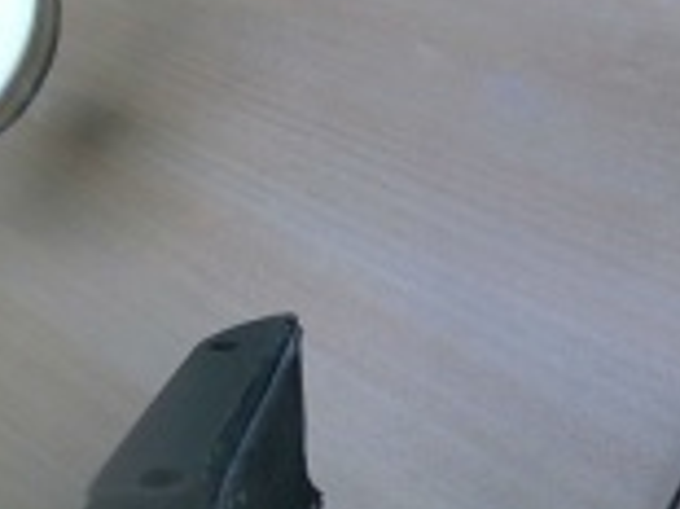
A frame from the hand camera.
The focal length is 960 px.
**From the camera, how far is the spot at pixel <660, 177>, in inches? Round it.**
5

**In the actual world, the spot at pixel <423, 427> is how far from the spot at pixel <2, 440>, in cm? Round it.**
7

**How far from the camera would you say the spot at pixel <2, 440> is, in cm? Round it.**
16

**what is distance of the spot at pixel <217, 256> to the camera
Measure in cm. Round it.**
16

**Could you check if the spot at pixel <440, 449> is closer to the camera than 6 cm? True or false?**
false

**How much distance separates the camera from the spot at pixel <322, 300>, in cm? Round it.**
14

